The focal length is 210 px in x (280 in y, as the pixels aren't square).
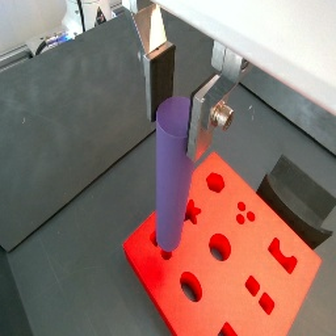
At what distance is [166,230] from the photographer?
234mm

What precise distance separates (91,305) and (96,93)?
0.300 meters

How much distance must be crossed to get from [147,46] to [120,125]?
33.0cm

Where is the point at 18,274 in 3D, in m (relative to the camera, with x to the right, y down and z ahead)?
(-0.249, 0.136, 0.350)

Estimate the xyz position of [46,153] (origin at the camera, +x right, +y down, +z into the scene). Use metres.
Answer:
(-0.221, -0.023, 0.384)

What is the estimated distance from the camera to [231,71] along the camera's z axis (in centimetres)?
10.5

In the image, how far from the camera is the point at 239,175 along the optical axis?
0.453m

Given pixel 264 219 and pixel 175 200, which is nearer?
pixel 175 200

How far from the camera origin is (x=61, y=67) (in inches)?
15.34

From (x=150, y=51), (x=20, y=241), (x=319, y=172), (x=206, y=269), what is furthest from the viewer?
(x=319, y=172)

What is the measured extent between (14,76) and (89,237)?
250mm

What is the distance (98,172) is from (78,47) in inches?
7.52

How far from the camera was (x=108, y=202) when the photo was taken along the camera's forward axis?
16.41 inches

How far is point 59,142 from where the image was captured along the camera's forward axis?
1.295ft

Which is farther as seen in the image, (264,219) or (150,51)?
(264,219)

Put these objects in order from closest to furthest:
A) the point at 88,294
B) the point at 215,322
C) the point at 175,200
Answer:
the point at 175,200 → the point at 215,322 → the point at 88,294

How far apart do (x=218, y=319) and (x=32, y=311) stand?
0.952 ft

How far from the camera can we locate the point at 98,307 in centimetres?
33.0

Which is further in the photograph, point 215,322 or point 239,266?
point 239,266

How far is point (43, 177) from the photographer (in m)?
0.384

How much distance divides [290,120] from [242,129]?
13.5 centimetres

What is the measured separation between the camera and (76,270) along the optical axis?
0.355 meters

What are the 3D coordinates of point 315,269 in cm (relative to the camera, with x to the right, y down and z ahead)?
(23.6, 11.7, 31.7)
